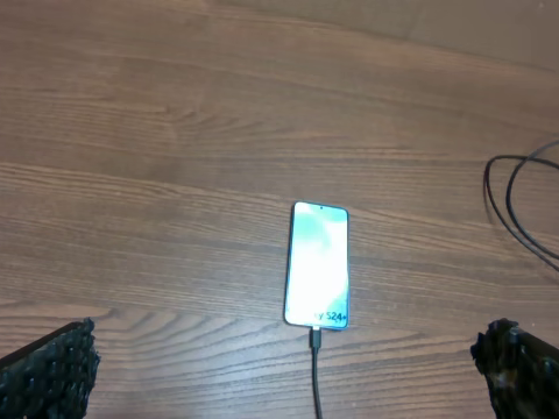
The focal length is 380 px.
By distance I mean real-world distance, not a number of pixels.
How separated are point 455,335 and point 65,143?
548 mm

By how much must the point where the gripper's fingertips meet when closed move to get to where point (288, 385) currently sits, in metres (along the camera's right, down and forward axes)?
(0.011, 0.156, 0.311)

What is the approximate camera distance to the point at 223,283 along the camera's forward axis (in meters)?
0.440

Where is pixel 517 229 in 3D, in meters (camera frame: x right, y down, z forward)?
(0.357, 0.031, 0.564)

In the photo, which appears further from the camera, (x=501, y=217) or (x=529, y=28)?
(x=529, y=28)

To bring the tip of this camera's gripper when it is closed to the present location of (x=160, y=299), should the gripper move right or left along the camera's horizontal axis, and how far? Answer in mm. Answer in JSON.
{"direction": "left", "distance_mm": 131}

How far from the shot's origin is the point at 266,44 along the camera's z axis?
62.8 cm

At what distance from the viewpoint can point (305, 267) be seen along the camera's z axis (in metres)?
0.464

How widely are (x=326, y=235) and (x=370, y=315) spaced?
0.112 meters

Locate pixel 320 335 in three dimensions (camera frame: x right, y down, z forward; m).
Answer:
(0.048, 0.146, 0.435)

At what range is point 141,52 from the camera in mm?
567

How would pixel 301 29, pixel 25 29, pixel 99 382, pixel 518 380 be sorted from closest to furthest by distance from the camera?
pixel 518 380, pixel 99 382, pixel 25 29, pixel 301 29

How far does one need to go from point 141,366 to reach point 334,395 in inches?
8.20

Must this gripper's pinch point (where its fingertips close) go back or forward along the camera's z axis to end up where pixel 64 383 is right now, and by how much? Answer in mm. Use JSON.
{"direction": "back", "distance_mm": 19}

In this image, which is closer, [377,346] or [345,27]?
[377,346]

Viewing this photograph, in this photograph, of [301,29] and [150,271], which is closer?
[150,271]

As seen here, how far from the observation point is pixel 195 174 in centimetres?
49.5

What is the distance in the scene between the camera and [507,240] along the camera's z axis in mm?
551

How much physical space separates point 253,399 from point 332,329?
0.382 feet

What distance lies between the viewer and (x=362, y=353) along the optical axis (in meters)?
0.437

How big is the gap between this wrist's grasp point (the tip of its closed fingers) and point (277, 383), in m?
0.346

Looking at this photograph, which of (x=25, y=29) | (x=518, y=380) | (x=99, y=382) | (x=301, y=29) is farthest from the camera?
(x=301, y=29)

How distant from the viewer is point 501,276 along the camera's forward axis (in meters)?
0.522

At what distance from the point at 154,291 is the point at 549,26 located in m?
0.805

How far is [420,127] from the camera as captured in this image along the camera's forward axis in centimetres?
61.6

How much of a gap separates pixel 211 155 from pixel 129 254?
0.552 ft

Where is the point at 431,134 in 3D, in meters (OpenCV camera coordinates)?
(0.247, -0.122, 0.615)
